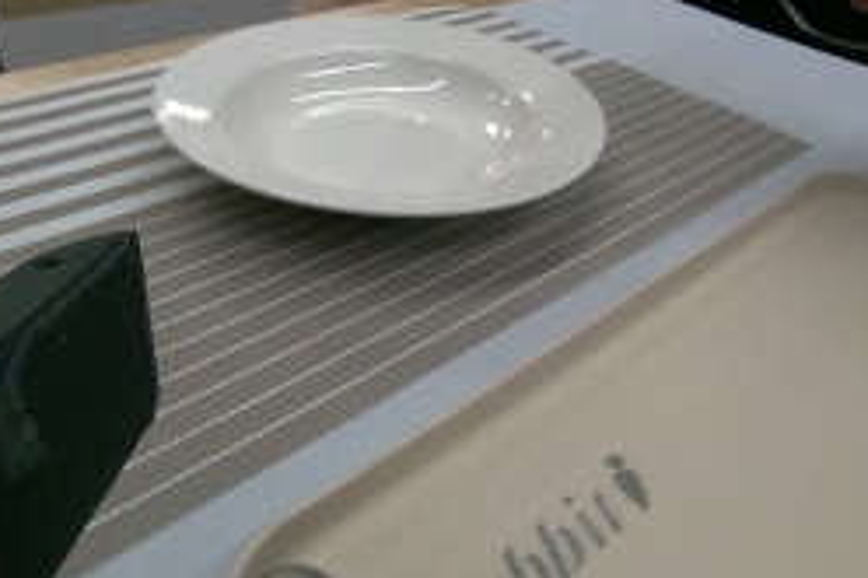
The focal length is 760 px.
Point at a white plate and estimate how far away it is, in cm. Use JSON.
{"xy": [358, 113], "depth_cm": 41.1}
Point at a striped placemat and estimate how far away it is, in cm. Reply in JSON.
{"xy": [316, 306], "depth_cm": 29.0}
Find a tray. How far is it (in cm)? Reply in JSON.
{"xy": [684, 502], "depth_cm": 22.9}
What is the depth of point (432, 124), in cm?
41.0
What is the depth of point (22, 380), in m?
0.065
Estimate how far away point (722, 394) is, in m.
0.268
